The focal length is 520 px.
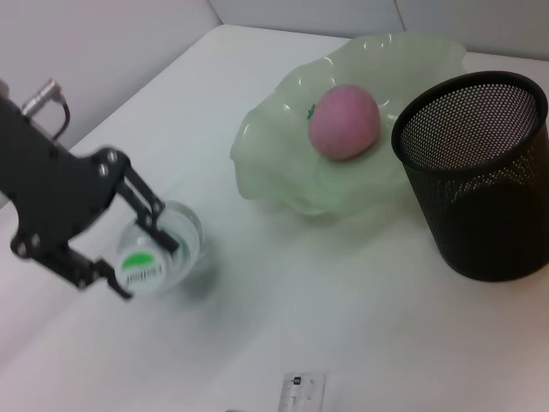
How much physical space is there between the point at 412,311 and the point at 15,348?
0.394 m

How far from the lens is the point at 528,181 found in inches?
10.82

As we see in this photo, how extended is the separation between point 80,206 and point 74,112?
557 mm

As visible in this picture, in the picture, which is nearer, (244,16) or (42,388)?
(42,388)

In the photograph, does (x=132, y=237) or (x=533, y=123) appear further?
(x=132, y=237)

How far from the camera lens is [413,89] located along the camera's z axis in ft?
1.543

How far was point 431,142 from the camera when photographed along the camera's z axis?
33.8cm

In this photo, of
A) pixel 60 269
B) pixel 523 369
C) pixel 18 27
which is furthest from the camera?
pixel 18 27

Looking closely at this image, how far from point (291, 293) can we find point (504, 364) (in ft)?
0.527

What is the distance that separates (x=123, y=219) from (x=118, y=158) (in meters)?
0.268

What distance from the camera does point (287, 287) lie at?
408 mm

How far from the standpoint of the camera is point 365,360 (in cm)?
33.6

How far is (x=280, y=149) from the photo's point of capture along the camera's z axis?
0.498 meters

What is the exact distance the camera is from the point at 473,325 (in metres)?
0.319

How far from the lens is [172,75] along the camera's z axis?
32.10 inches

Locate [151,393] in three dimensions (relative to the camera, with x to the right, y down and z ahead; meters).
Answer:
(-0.098, 0.142, 0.399)

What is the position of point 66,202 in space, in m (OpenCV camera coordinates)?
(-0.136, -0.003, 0.333)

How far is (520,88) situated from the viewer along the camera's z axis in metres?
0.298

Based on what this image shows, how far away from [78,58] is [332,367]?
66.3 centimetres

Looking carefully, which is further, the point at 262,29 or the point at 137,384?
the point at 262,29

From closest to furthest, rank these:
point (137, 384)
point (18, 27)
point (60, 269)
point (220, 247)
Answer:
point (60, 269) < point (137, 384) < point (220, 247) < point (18, 27)

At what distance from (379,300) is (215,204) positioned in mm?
225

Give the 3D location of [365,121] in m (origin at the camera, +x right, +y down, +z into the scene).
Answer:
(0.073, -0.073, 0.444)
